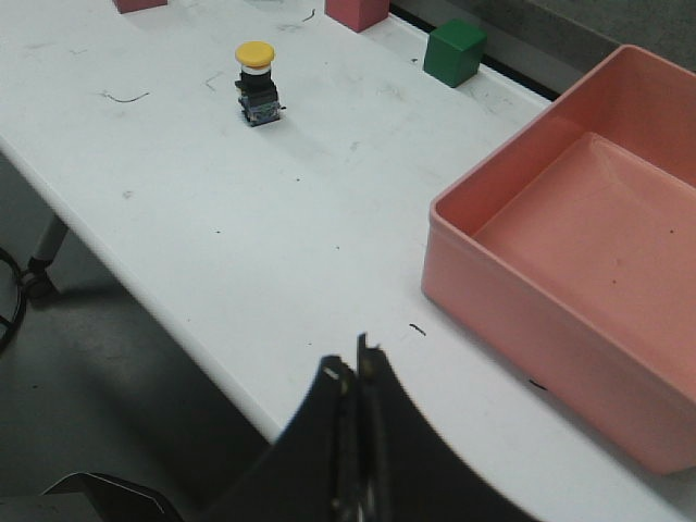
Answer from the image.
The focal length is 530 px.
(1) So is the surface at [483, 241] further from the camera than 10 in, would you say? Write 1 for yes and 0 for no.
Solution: 1
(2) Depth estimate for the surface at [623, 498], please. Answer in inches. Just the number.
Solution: 14.4
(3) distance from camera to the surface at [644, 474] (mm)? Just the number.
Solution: 376
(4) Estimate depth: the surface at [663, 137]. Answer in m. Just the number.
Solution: 0.534
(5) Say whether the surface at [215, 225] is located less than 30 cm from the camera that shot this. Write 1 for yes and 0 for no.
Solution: 0
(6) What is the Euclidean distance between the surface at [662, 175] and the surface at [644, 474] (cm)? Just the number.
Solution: 31.2
